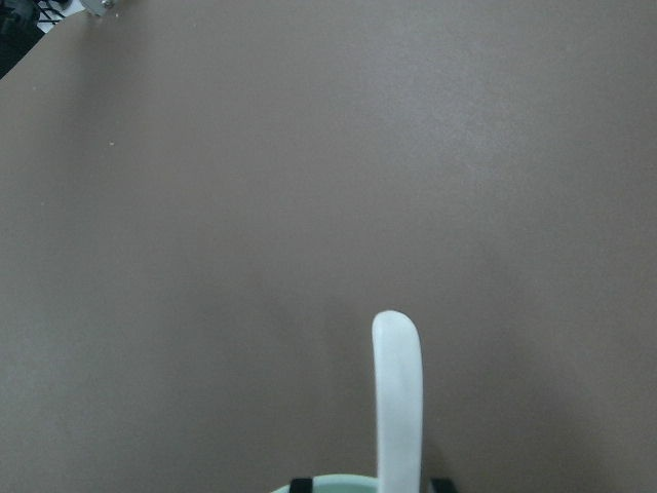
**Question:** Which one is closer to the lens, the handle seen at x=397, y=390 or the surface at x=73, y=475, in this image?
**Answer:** The handle seen at x=397, y=390, I think.

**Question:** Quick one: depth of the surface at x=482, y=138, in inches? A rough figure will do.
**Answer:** Roughly 10 inches from the viewpoint.

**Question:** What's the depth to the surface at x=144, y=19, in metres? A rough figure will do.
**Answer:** 0.40 metres.

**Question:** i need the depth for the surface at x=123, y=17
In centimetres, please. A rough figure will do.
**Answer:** Its depth is about 41 centimetres.

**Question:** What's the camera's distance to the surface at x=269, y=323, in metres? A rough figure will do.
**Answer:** It's about 0.27 metres away.

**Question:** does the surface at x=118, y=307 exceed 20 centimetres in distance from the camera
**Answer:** Yes

